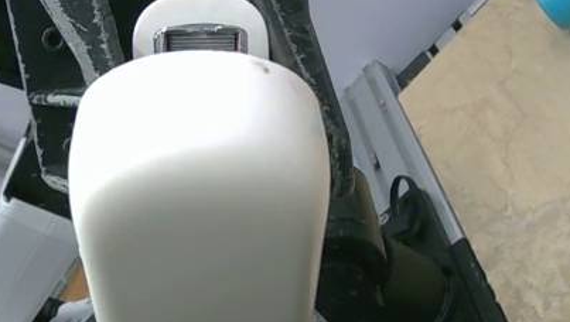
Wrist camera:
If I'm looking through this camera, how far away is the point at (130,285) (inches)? 2.6 inches.
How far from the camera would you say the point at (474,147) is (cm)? 48.6 centimeters.
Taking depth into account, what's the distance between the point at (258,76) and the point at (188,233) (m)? 0.017 meters.
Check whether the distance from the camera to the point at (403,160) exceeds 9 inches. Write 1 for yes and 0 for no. 1
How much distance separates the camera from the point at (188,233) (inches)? 2.5 inches.
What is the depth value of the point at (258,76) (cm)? 6.4 centimeters.
